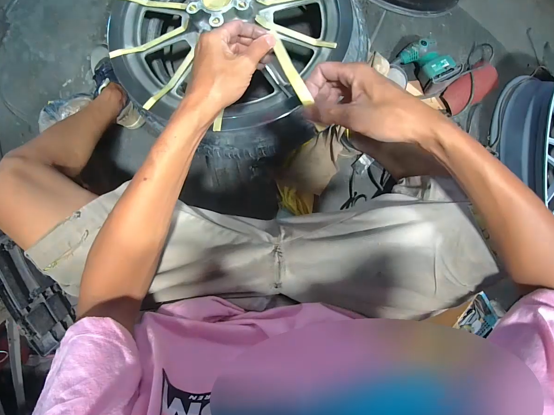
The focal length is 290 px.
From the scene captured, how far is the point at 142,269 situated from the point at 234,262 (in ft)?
0.371

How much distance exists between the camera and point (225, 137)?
537 millimetres

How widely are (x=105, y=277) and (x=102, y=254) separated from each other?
0.024 meters

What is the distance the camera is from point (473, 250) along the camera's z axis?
0.895 ft

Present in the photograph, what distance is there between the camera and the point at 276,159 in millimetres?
673

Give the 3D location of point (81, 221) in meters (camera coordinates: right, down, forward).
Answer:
(-0.251, 0.016, 0.306)

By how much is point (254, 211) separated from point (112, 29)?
0.537 metres

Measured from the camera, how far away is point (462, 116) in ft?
2.146

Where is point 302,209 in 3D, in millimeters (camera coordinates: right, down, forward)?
(62, 4, 692)

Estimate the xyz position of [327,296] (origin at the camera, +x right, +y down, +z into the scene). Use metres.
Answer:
(0.063, 0.106, 0.329)

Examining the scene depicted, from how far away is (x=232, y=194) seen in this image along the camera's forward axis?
27.81 inches

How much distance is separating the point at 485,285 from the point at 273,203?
52.1cm

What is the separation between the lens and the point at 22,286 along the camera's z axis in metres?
0.488

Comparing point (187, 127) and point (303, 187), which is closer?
point (187, 127)

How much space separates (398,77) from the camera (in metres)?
0.577

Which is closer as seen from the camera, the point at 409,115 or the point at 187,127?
the point at 409,115

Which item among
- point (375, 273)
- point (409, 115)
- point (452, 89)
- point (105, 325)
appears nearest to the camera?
point (105, 325)

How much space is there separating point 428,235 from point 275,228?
191 mm

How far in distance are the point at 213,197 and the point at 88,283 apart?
0.485 metres

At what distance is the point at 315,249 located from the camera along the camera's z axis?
1.069 feet

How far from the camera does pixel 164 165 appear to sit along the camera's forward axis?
0.258 m

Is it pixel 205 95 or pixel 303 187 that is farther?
pixel 303 187

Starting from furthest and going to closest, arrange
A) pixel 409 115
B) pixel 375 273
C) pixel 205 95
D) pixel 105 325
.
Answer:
pixel 375 273 > pixel 205 95 > pixel 409 115 > pixel 105 325
